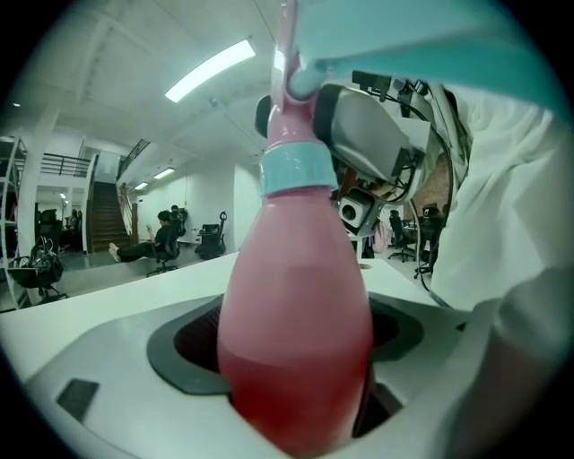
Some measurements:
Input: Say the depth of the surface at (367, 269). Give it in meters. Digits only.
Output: 0.521
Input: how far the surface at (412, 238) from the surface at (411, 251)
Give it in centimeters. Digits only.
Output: 31.7
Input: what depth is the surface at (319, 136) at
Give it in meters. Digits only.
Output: 0.067
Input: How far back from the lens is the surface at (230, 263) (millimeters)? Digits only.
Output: 595
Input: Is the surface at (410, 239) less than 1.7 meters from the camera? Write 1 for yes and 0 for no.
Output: 0
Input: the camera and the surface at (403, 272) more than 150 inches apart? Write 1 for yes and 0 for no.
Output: 0
